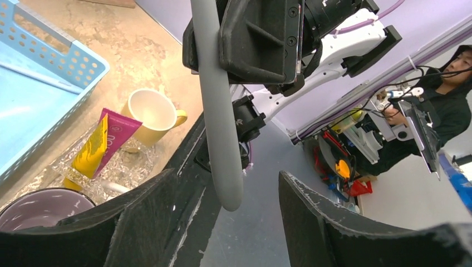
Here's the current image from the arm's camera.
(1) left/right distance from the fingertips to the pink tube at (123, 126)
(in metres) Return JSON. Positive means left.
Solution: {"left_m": 0.134}
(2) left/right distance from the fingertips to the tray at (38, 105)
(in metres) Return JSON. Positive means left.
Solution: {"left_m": 0.306}
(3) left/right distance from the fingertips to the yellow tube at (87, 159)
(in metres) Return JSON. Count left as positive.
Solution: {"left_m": 0.169}
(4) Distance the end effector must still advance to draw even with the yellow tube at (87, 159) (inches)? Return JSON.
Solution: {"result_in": 3.2}
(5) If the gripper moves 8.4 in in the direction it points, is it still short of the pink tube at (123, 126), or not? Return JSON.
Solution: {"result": false}
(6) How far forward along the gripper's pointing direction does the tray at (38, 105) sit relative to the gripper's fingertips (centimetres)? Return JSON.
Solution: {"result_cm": 20.0}
